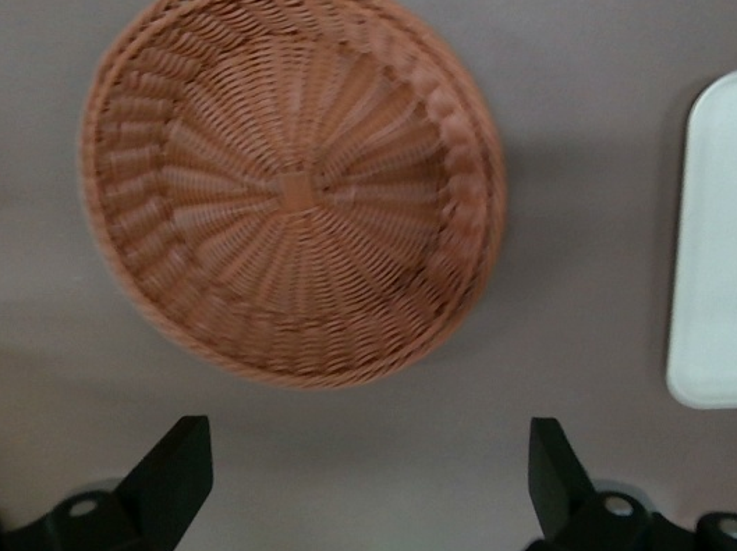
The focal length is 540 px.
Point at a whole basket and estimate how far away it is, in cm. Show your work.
Position in the image: (291, 152)
Edges: (82, 176), (503, 176)
Span in the image = 503 - 82 = 421 px
Physical span ≈ 28.6 cm
Distance from the camera = focal length · physical span / span in the image = 540 · 28.6 / 421 = 36.7 cm
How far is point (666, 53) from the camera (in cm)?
36.6
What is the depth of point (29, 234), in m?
0.448
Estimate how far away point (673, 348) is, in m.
0.437
